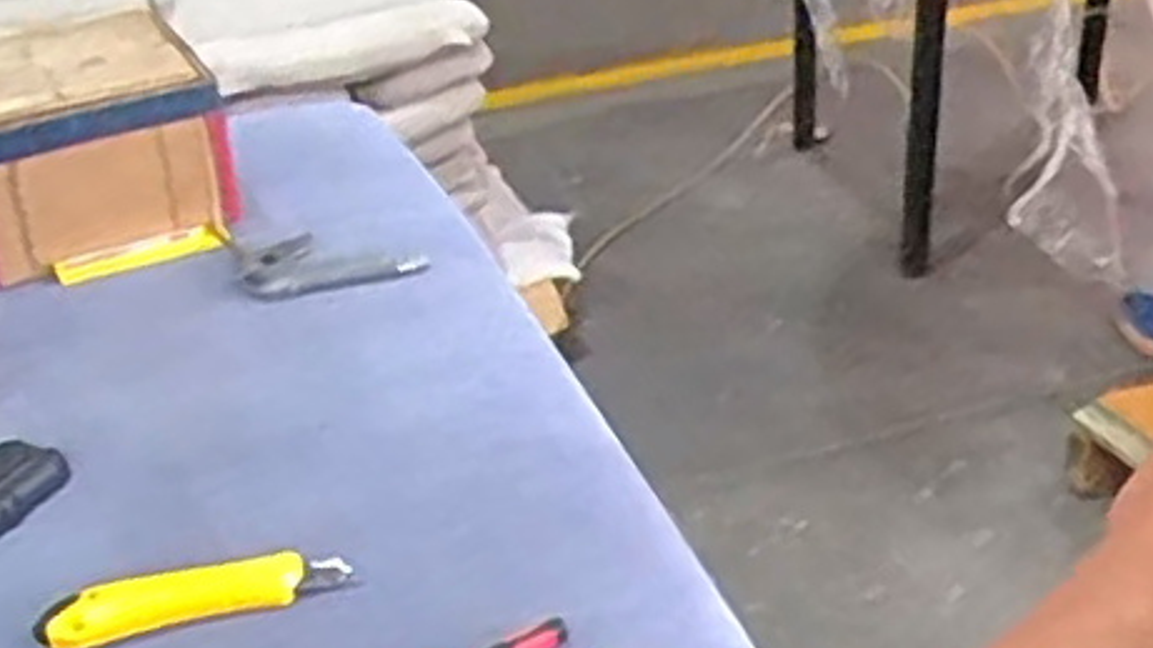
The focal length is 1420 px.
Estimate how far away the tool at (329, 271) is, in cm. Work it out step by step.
Opposite edges: (237, 279), (427, 258)
Physical size across the line of sight ≈ 14.4 cm
Size in pixels = √((427 - 237)² + (279 - 258)²) = 191 px
Distance = focal length × physical size / size in pixels = 1420 × 14.4 / 191 = 107.1 cm
